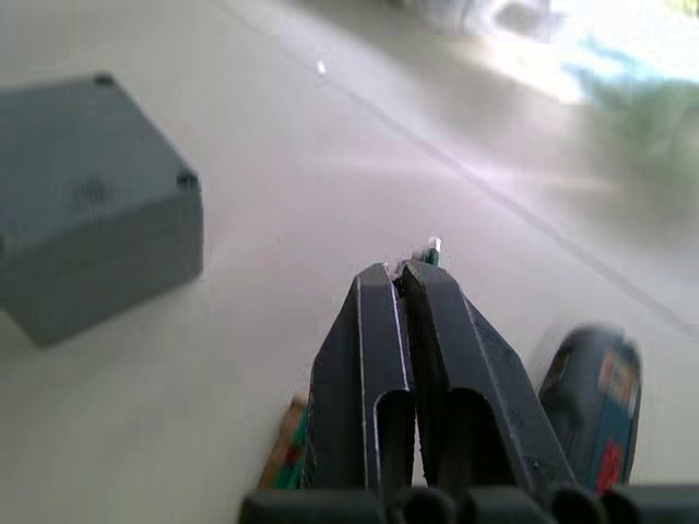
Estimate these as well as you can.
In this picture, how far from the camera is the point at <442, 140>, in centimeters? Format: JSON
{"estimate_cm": 30.7}

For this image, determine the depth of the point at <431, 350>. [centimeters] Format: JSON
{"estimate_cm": 6.7}

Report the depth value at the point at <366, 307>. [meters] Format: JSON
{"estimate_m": 0.074}

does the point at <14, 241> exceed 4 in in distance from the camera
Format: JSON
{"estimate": true}

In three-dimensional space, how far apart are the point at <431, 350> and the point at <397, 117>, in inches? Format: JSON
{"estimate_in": 10.7}

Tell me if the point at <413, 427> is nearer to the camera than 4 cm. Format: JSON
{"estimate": false}

